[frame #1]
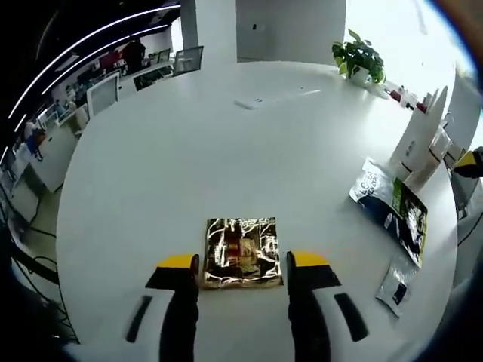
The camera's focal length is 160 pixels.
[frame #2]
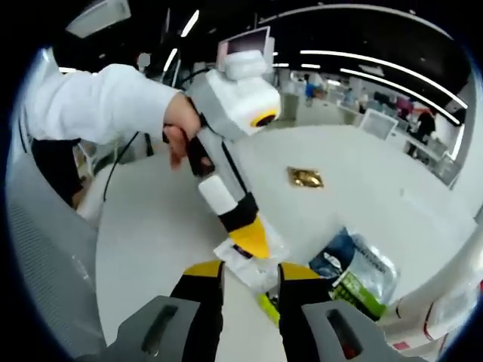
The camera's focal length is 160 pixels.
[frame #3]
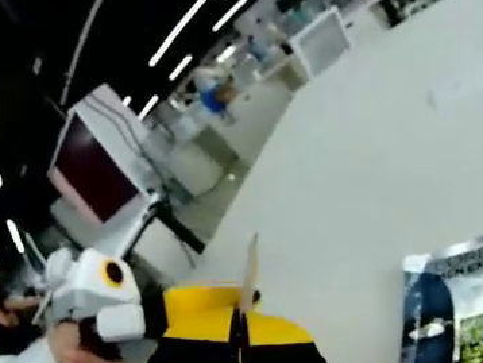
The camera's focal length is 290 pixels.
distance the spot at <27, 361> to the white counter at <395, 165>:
43 centimetres
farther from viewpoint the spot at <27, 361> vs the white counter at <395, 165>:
the white counter at <395, 165>
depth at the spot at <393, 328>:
17 centimetres
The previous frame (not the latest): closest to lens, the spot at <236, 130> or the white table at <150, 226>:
the spot at <236, 130>
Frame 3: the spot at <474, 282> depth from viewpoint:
14 centimetres
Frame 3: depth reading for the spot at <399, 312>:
17 centimetres
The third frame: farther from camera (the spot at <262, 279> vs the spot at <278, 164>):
the spot at <278, 164>
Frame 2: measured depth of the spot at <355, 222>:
20 centimetres
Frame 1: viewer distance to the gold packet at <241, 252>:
12 centimetres
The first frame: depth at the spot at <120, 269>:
10 centimetres
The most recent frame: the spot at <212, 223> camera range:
275 centimetres
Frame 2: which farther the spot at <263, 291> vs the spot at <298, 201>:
the spot at <298, 201>
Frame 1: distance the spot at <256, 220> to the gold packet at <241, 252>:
3 centimetres
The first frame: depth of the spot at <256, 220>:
14 centimetres
